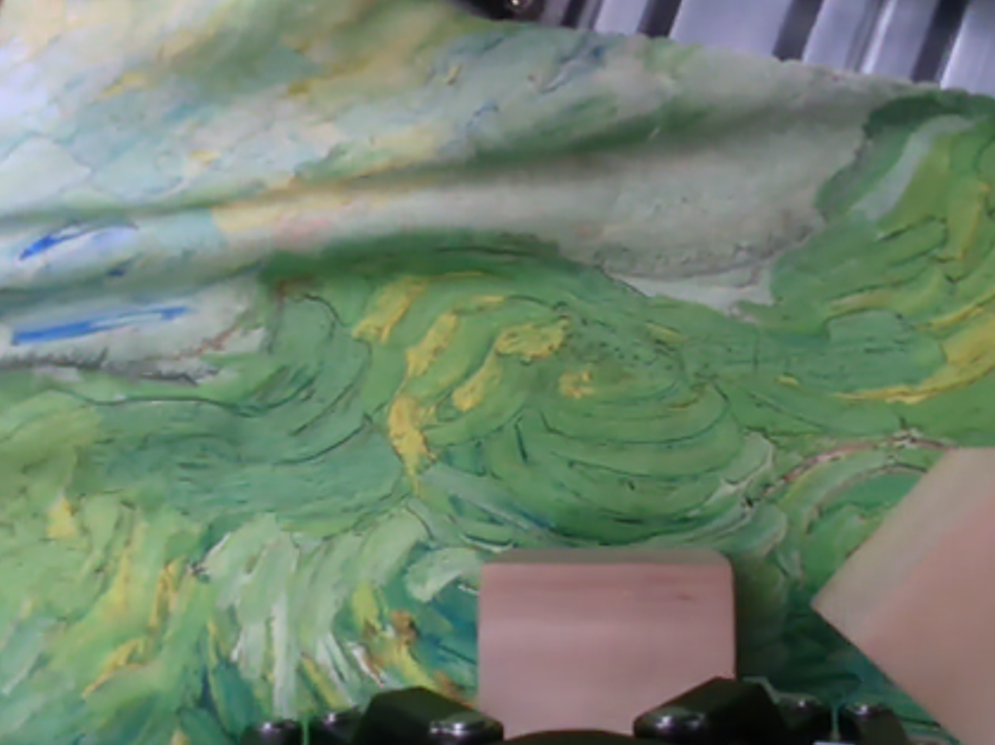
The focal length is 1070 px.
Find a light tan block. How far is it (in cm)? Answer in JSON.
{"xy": [609, 641], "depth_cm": 25.2}
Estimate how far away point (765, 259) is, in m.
0.308
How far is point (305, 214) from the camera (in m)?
0.298
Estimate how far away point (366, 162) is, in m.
0.319
